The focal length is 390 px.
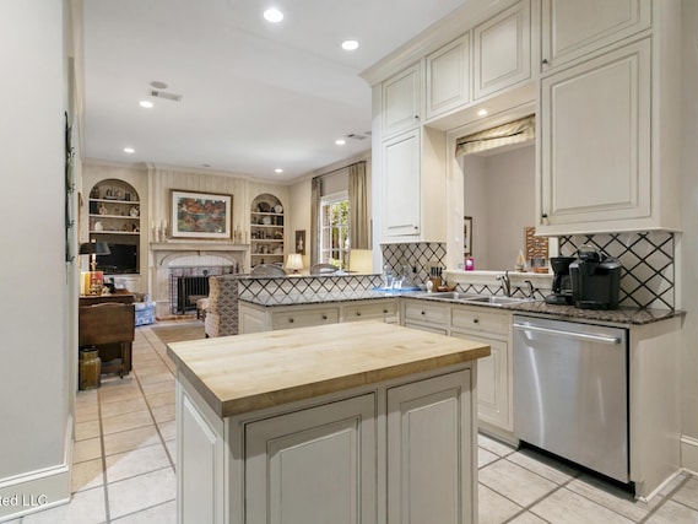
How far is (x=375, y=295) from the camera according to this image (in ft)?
10.9

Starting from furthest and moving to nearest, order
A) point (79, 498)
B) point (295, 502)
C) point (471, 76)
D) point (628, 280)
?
point (471, 76) > point (628, 280) > point (79, 498) > point (295, 502)

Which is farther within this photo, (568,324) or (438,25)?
(438,25)

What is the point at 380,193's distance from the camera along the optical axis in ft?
12.7

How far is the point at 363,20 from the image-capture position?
3.01m

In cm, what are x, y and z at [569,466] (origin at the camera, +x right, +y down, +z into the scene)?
(128, 119, 232)

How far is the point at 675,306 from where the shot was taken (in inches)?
90.7

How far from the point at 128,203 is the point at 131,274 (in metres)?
1.46

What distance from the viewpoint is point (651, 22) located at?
6.88ft

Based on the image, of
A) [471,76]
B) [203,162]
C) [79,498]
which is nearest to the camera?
[79,498]

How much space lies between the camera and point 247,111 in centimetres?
492

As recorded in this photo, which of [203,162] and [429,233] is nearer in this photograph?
[429,233]

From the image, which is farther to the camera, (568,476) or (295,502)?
(568,476)

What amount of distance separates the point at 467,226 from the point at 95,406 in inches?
185

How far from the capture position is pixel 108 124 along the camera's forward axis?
5361 mm

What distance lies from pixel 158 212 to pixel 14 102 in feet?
21.2

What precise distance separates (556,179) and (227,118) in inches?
166

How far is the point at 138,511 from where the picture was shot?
6.11ft

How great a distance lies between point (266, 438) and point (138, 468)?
1.82 meters

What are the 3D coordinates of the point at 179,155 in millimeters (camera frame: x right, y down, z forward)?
(-3120, -1964, 7050)

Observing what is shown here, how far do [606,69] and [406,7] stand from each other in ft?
4.70

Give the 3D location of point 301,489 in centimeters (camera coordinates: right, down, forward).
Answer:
(-13, 60, 103)

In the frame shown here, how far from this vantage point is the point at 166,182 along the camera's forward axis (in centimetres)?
788
